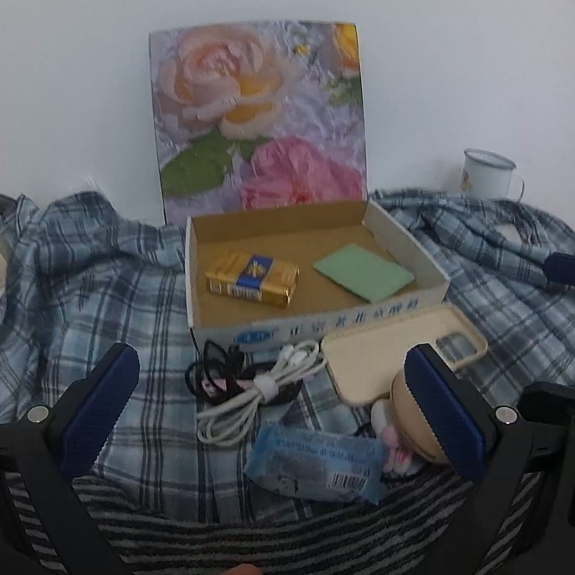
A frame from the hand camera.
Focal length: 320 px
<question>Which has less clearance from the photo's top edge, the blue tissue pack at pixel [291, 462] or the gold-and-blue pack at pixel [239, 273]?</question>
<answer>the gold-and-blue pack</answer>
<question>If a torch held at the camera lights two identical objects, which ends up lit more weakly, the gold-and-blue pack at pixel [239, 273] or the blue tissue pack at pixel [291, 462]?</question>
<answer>the gold-and-blue pack</answer>
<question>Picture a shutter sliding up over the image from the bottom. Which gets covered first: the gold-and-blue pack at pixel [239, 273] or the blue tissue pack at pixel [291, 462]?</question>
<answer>the blue tissue pack</answer>
